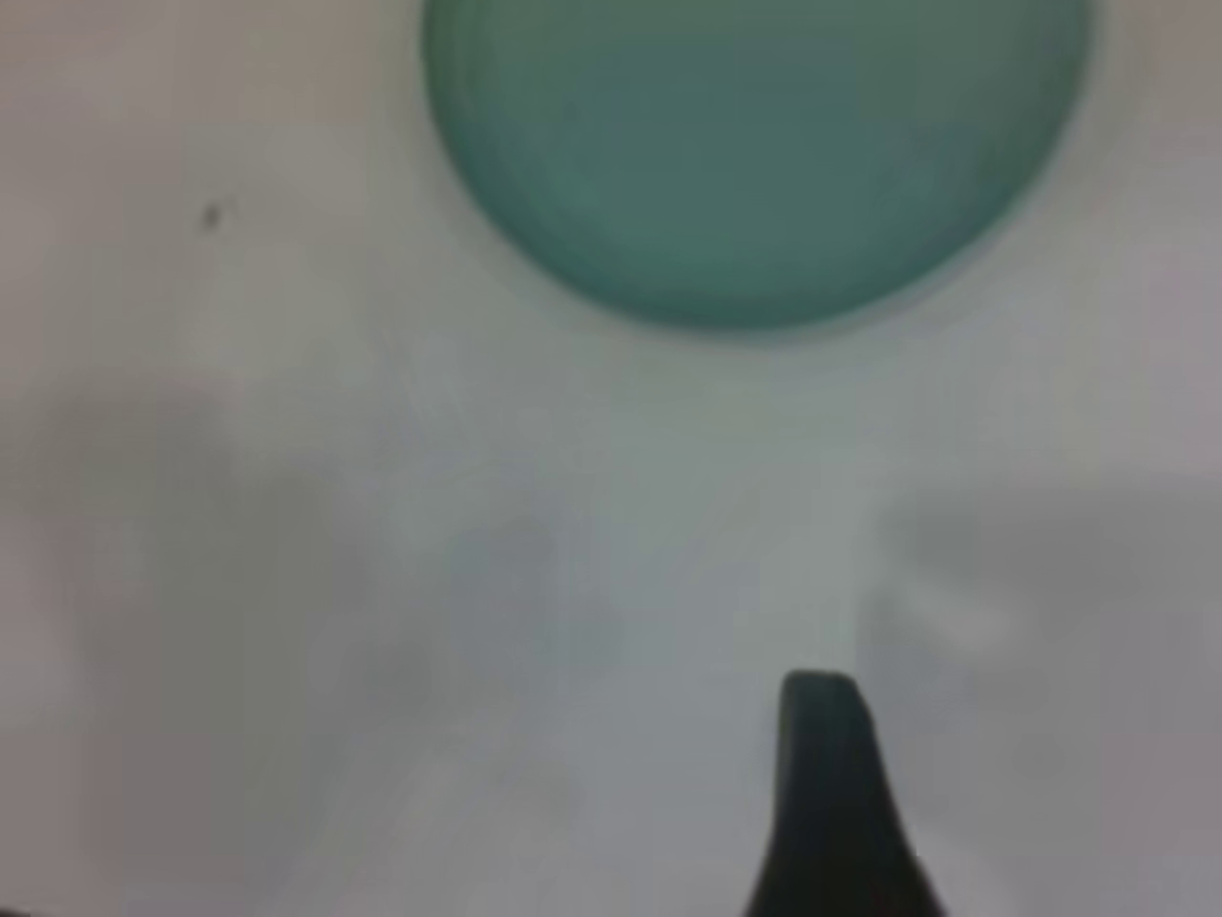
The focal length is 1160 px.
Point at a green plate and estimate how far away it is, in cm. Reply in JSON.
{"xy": [758, 144], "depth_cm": 36.3}
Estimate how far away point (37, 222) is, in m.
0.413
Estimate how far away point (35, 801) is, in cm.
39.8
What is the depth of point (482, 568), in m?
0.372
